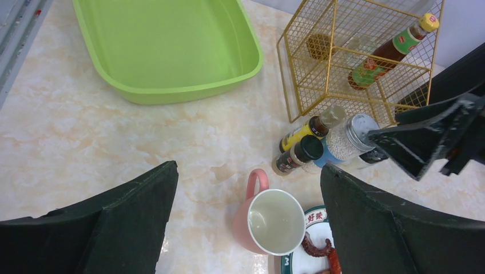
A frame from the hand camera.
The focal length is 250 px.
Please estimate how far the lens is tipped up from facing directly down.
30 degrees

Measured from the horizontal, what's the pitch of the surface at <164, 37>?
1 degree

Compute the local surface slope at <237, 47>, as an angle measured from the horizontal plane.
72 degrees

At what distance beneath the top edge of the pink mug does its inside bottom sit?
4 inches

